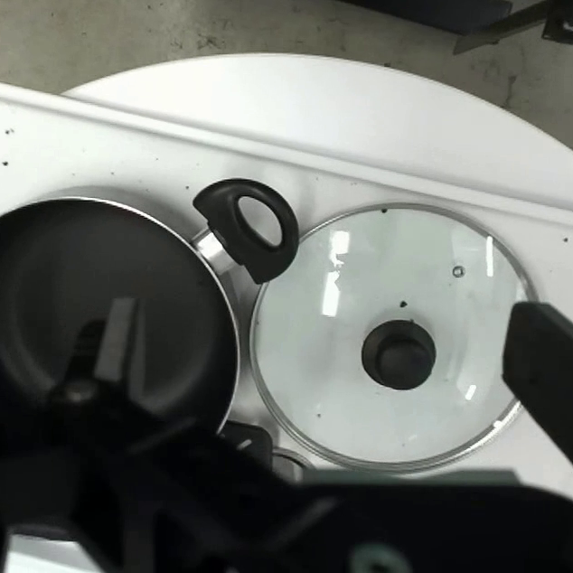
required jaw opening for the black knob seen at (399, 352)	60 millimetres
